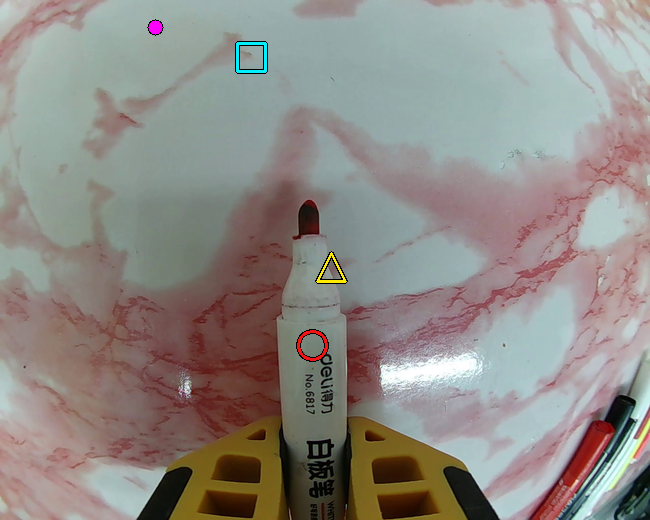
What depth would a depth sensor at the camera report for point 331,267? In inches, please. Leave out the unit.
3.4
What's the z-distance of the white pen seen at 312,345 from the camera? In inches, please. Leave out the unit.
2.8
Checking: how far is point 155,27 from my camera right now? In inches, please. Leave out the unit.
2.8
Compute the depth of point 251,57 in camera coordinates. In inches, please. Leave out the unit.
3.0
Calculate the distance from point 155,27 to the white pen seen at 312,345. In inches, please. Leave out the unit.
3.8
